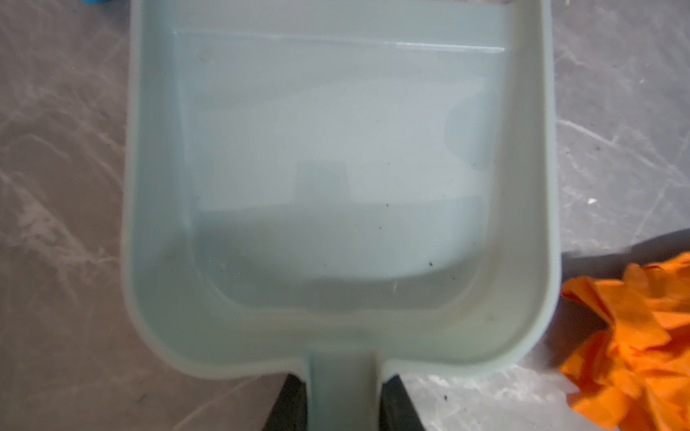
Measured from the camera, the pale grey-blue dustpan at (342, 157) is 10 centimeters away.
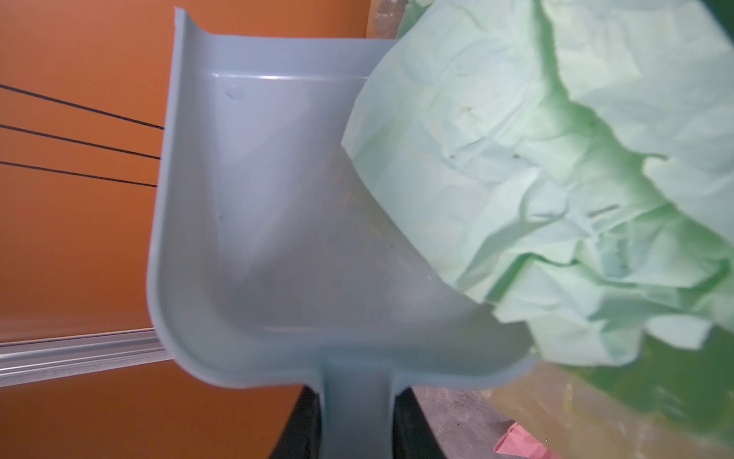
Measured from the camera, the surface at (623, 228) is 6 centimeters away.
